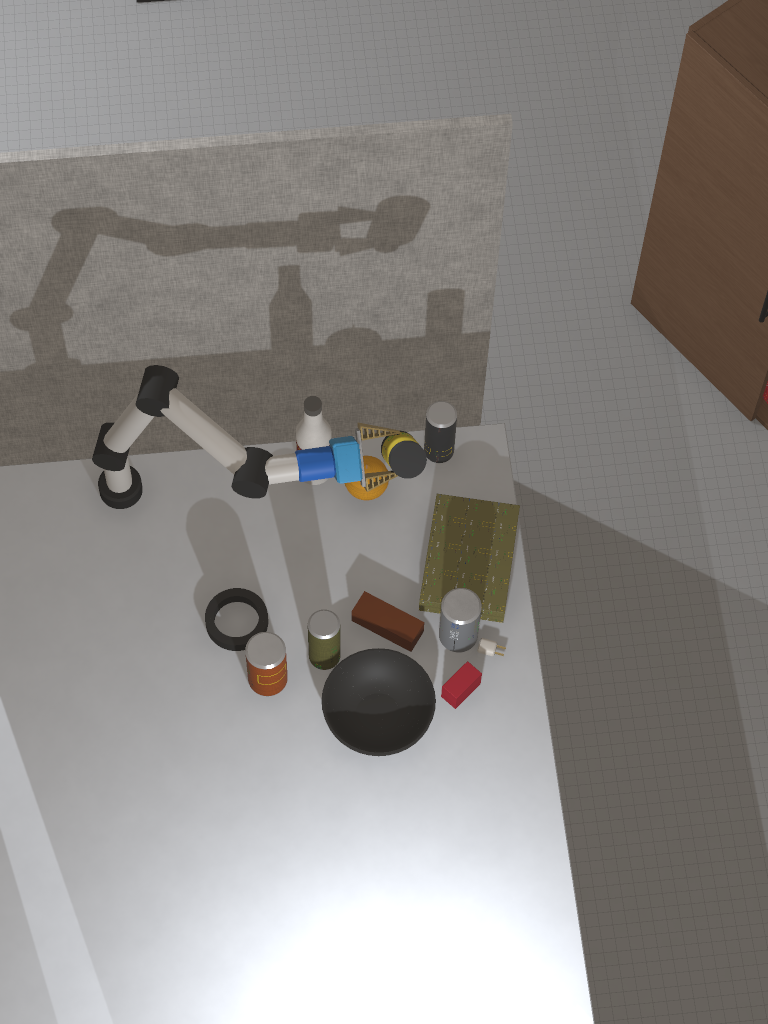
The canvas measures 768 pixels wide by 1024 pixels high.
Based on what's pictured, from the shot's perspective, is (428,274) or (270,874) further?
(428,274)

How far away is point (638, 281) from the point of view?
4753mm

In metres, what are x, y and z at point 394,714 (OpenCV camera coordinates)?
(0.017, 0.335, 3.727)

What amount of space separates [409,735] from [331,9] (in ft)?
7.050

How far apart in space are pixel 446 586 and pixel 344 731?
30.5 centimetres

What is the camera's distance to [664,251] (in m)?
4.584

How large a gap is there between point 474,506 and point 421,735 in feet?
1.445

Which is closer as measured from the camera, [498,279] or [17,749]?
[17,749]

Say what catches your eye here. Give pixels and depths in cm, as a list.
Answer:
- plug (489, 647): 376.9 cm

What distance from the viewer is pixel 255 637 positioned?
3.658 metres

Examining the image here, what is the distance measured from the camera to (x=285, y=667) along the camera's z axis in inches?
145.16

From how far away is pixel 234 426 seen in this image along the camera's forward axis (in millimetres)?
4391

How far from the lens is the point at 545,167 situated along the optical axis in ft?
16.423

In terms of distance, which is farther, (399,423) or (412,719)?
(399,423)

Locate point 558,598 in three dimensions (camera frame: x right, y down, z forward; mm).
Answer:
(350, 173, 4522)

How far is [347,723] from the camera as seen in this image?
12.185ft

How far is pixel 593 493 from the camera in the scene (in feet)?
15.198

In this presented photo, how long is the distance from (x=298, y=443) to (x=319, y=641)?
0.367m
